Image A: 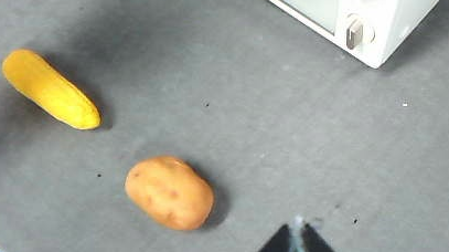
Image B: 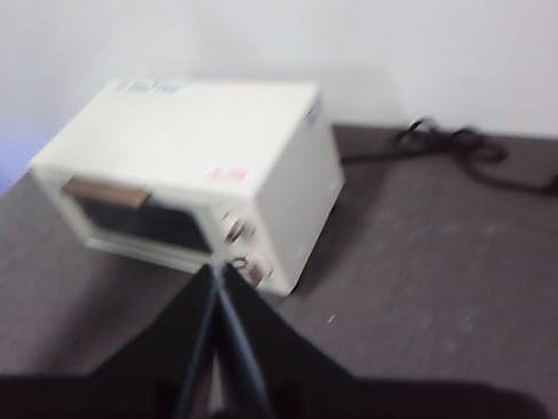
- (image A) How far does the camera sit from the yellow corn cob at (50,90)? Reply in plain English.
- Measured from the camera, the yellow corn cob at (50,90) is 54.3 cm away.
